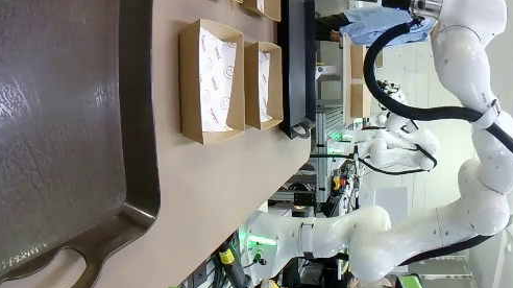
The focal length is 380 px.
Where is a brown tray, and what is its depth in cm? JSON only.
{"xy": [68, 163], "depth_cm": 25.1}
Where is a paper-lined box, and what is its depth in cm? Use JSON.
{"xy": [228, 37], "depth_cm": 50.7}
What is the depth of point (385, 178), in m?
3.259
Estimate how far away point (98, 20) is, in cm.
27.0
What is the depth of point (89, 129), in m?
0.274
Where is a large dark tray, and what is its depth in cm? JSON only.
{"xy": [295, 26], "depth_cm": 84.7}
